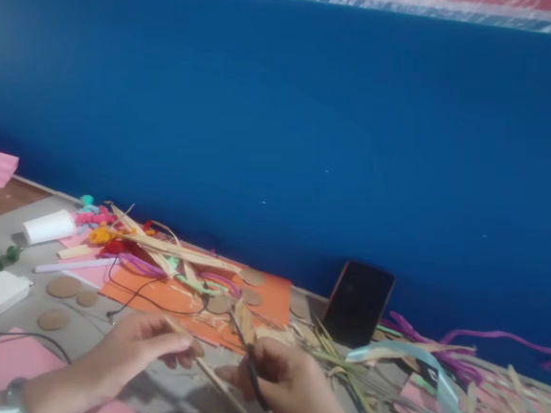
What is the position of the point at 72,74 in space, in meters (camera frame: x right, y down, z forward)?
(-0.389, -0.343, 0.476)

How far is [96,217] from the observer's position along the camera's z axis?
564 mm

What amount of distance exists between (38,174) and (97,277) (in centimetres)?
37.6

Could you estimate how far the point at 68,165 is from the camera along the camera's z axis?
22.15 inches

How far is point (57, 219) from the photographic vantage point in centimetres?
46.6

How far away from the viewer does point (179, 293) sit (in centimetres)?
51.3

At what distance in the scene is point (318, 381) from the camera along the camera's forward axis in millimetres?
347

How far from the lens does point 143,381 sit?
14.78 inches

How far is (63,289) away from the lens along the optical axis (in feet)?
1.365

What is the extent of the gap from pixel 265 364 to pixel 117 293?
247mm

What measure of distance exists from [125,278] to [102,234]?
0.363 ft

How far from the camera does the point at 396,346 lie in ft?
1.954

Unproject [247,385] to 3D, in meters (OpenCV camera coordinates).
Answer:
(-0.033, 0.216, 0.321)

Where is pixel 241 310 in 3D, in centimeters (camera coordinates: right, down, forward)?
(-6.0, 21.6, 52.5)

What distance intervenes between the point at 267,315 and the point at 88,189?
47.0 centimetres

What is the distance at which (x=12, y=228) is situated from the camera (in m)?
0.472
